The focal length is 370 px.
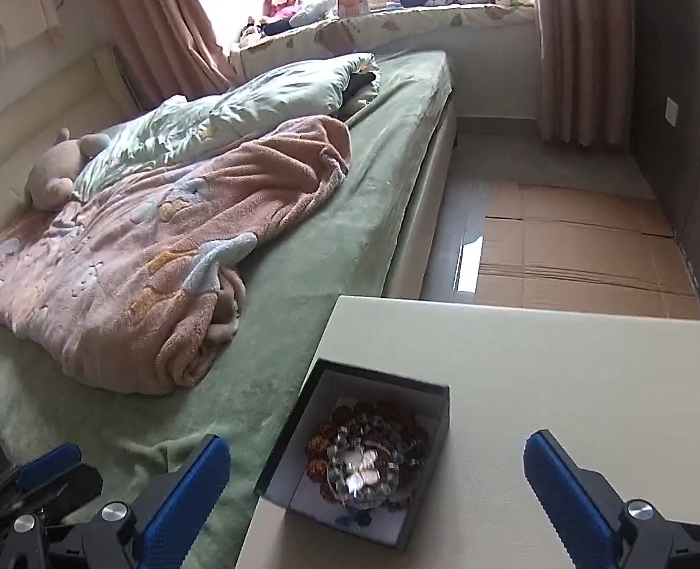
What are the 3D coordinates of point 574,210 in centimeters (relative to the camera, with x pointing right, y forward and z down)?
(75.9, 109.5, -27.5)

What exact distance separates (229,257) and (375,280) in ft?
0.688

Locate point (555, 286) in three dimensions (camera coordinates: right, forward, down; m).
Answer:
(0.551, 0.898, -0.006)

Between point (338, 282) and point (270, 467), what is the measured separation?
0.843 ft

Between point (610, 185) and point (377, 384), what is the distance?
1398mm

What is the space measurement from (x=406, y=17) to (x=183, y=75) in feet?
4.122

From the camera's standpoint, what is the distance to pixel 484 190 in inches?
50.52

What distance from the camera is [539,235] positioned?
41.37 inches

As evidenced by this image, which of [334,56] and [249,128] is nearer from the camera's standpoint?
[249,128]

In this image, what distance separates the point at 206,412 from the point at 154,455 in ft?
0.247

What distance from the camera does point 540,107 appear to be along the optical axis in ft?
4.321

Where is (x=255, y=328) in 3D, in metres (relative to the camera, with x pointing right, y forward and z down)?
(-0.110, 0.421, 0.050)

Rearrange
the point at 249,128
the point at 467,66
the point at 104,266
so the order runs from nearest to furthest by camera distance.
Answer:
the point at 104,266
the point at 249,128
the point at 467,66

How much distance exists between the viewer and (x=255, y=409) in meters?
0.343

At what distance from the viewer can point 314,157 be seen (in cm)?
61.6

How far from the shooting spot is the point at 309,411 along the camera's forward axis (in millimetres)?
272

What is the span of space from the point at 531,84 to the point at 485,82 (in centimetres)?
20.8

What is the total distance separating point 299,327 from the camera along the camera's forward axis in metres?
0.406

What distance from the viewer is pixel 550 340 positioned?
0.308m

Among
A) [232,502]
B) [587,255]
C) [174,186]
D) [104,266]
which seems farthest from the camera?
[587,255]

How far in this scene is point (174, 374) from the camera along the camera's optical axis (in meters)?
0.374

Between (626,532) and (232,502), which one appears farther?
(232,502)

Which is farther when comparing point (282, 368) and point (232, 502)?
point (282, 368)
